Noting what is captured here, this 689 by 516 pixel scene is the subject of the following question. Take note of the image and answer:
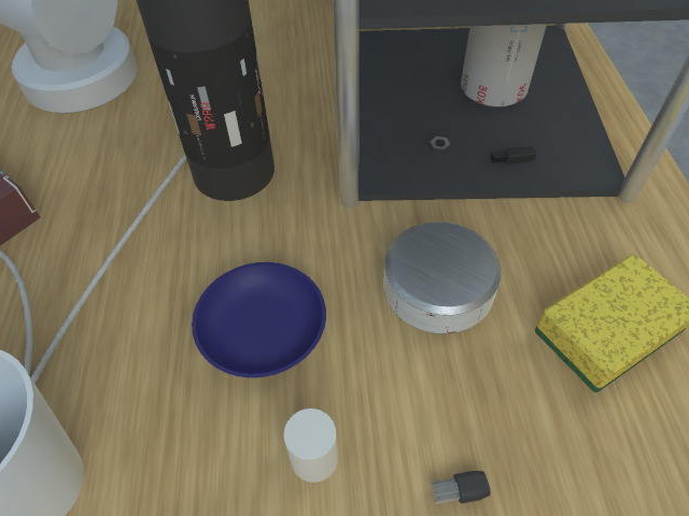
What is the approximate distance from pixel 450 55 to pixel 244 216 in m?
0.296

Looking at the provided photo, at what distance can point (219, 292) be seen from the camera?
44.2cm

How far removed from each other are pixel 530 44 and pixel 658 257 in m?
0.211

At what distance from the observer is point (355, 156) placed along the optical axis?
0.463 meters

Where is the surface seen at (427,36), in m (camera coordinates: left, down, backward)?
(-0.092, -0.247, -0.650)

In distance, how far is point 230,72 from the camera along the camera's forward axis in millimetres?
419

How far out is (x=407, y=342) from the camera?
42.8 centimetres

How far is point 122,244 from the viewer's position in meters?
0.484

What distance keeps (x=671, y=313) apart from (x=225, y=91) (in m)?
0.351

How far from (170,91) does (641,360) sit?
391 millimetres

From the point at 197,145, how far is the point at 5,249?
19.0cm

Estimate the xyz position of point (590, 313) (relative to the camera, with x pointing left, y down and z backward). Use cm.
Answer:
(-16.9, 3.8, -40.6)

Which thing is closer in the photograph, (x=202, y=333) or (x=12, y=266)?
(x=202, y=333)

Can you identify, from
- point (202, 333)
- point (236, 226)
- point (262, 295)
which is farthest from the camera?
point (236, 226)

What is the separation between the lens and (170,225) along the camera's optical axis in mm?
501

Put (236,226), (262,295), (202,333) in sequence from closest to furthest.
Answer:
(202,333), (262,295), (236,226)

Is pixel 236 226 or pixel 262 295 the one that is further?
pixel 236 226

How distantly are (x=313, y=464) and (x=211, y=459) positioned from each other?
7.9 cm

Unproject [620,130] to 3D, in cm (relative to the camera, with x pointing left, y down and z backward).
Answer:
(-26.2, -12.1, -56.1)

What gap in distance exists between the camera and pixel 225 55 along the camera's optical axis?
0.406 meters

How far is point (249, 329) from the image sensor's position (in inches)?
17.02

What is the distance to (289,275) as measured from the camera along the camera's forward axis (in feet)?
1.470
